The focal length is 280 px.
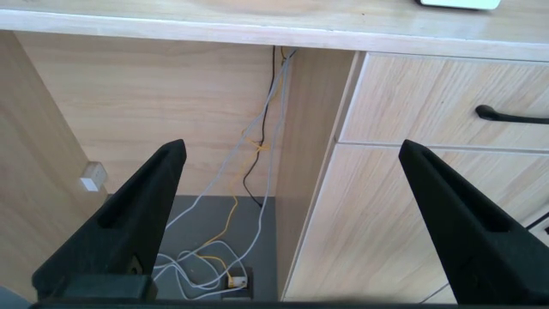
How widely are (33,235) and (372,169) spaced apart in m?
1.003

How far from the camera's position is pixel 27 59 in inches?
31.32

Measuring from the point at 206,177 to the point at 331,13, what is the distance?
97.4 centimetres

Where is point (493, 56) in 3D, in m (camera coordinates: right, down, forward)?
(0.248, -0.117, 0.309)

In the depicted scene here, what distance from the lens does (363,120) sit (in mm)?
381

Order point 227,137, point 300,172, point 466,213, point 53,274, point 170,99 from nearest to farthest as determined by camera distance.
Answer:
point 53,274 < point 466,213 < point 300,172 < point 170,99 < point 227,137

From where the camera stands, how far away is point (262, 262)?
43.33 inches

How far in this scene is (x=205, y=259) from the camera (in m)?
1.092

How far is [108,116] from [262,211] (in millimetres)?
685

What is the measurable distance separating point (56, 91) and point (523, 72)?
1119 millimetres

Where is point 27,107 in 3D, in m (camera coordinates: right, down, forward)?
(-0.694, -0.156, 0.811)

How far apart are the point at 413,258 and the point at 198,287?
73.7cm

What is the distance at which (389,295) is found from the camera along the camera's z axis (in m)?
0.856

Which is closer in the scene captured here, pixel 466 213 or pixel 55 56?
pixel 466 213

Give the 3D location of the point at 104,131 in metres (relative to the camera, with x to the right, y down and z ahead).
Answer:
(-0.594, -0.107, 1.011)

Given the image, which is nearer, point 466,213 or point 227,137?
point 466,213

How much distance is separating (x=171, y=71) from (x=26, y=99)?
1.339ft

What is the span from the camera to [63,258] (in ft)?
0.232

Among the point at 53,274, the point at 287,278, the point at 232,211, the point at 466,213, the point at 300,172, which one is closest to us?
the point at 53,274

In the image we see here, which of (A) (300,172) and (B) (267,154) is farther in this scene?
(B) (267,154)

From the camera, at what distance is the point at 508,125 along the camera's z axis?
395 mm

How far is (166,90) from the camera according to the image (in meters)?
0.882

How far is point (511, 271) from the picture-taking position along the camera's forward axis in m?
0.070
